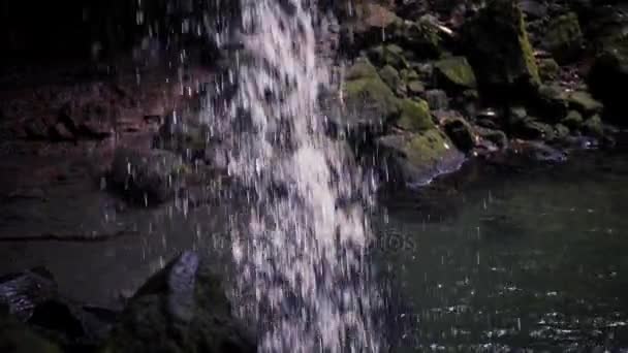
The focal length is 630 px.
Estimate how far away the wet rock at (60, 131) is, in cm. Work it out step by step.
Opposite edges: (49, 134), (74, 134)
Real size ≈ 35.7 cm
Apparent size = 74 - 49 = 25 px
Depth = focal length * real size / apparent size = 630 * 35.7 / 25 = 899.6 cm
